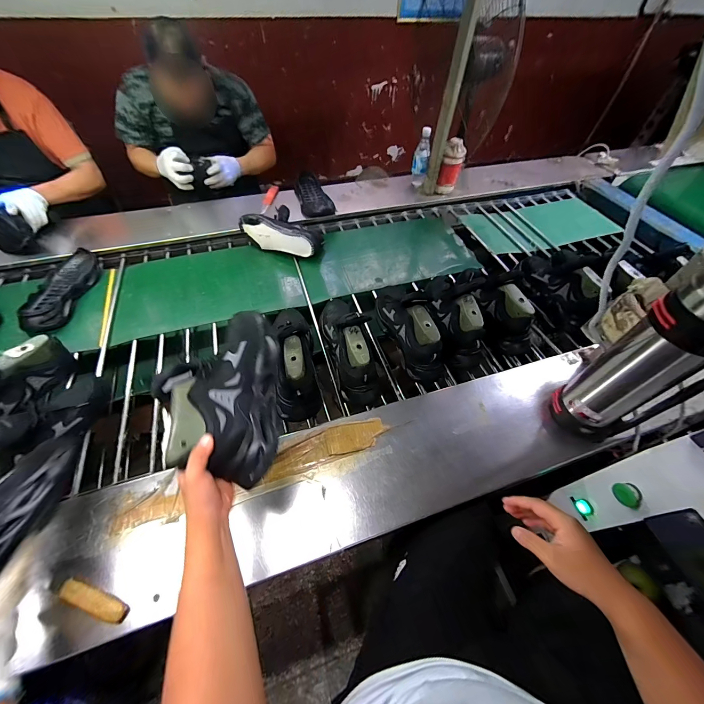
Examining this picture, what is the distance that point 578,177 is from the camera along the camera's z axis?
60.80 inches

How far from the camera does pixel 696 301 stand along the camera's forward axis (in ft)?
1.41

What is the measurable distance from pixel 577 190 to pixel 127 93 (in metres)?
2.04

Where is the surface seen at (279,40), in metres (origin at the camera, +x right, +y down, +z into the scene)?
(-0.436, -1.879, 1.860)

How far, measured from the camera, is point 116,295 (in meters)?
0.96

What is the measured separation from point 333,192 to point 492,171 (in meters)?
0.80

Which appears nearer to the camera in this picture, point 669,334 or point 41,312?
point 669,334

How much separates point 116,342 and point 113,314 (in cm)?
12.5

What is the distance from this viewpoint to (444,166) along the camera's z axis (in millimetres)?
1252

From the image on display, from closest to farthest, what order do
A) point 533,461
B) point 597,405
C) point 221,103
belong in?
point 597,405, point 533,461, point 221,103

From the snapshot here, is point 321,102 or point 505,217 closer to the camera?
point 505,217

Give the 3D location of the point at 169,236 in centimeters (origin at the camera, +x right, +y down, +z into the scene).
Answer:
(-66.2, -42.0, 112.2)

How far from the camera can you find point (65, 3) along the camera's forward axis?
136.1 centimetres

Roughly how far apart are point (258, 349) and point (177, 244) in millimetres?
824

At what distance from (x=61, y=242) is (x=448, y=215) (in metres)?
1.49

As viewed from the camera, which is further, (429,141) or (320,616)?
(429,141)

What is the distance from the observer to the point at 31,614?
523 millimetres

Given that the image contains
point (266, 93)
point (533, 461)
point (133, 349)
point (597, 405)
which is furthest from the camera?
point (266, 93)

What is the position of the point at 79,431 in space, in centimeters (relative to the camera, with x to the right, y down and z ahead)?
(-58.7, 17.1, 66.4)

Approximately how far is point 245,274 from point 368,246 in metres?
0.45

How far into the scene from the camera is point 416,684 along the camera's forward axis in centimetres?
40.6

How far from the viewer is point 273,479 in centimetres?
61.2

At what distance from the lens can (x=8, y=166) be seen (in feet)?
3.66
